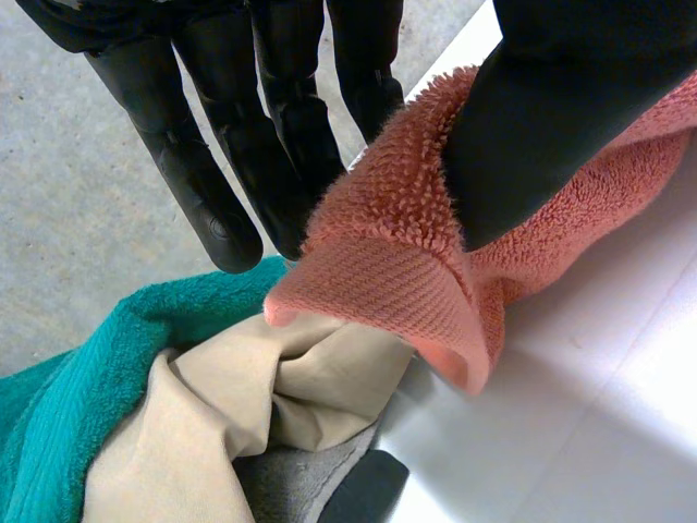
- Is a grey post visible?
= No.
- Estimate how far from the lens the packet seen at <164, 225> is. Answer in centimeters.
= Not found.
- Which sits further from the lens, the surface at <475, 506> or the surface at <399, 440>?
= surface at <399, 440>
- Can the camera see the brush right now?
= No.
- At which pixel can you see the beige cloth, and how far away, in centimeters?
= <241, 404>, 20.4 centimeters
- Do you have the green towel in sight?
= Yes.
